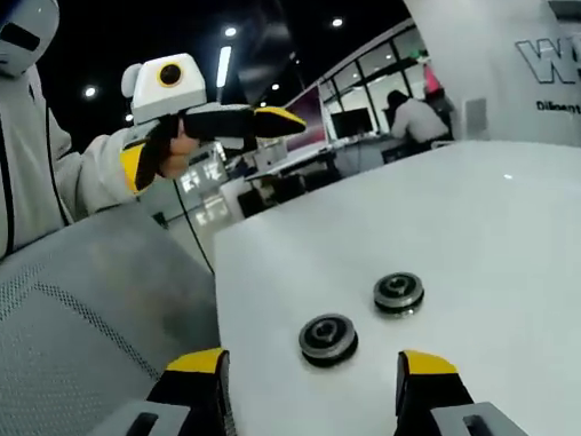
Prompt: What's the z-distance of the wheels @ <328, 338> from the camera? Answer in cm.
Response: 14.8 cm

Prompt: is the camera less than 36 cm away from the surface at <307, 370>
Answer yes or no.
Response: yes

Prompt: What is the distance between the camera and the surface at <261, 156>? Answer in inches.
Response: 183.8 in

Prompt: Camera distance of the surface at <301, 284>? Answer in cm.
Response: 26.6 cm

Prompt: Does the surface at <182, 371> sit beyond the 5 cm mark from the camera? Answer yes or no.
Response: yes

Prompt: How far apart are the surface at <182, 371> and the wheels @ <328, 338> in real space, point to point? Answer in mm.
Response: 104 mm

